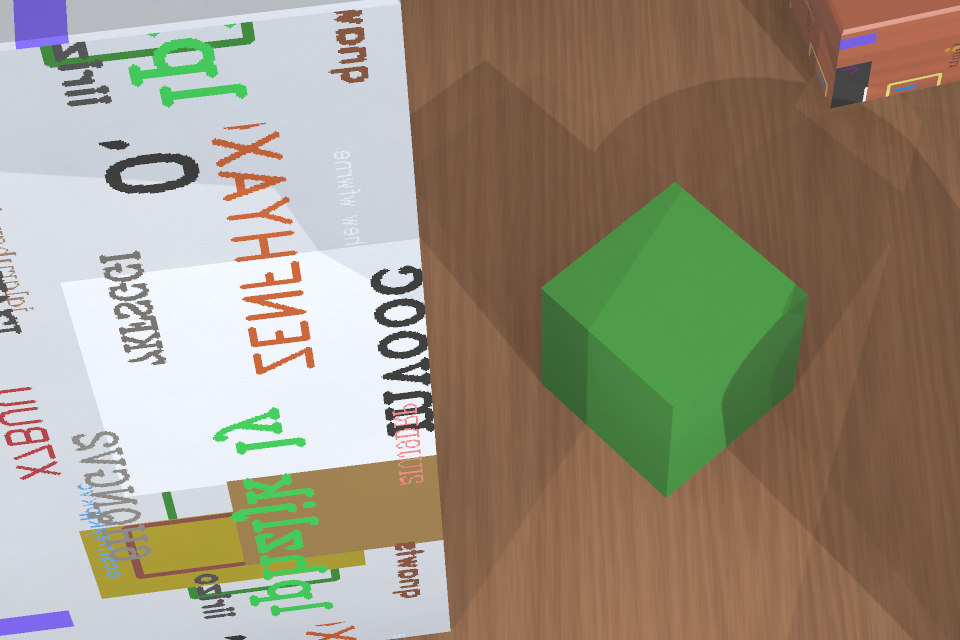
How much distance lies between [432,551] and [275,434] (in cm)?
5.9

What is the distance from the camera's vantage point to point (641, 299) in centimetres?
53.2

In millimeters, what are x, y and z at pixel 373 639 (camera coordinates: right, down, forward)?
(-22, 66, 534)

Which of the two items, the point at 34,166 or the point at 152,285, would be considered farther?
the point at 152,285

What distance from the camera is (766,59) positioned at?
2.012ft

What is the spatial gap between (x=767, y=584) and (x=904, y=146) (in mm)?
119

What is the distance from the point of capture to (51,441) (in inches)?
17.68

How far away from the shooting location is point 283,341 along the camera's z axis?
0.432m

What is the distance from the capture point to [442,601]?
52.3cm

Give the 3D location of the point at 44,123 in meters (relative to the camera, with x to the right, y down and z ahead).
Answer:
(-0.063, -0.028, 0.373)

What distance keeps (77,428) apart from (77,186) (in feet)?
0.235

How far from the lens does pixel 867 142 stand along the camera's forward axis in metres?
0.600

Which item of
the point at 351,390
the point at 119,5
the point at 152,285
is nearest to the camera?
the point at 119,5

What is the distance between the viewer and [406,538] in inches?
19.59

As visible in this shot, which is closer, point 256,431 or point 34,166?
point 34,166

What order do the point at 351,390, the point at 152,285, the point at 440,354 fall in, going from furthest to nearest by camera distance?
the point at 440,354 > the point at 351,390 > the point at 152,285

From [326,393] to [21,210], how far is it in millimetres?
77

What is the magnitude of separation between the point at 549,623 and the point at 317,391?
0.367 ft

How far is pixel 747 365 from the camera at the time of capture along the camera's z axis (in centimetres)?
53.4

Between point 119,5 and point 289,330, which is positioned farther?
point 289,330

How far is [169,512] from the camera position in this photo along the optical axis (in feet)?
1.563

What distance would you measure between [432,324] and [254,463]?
118 millimetres

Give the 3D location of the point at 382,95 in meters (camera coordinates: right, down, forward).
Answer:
(-0.014, -0.033, 0.378)
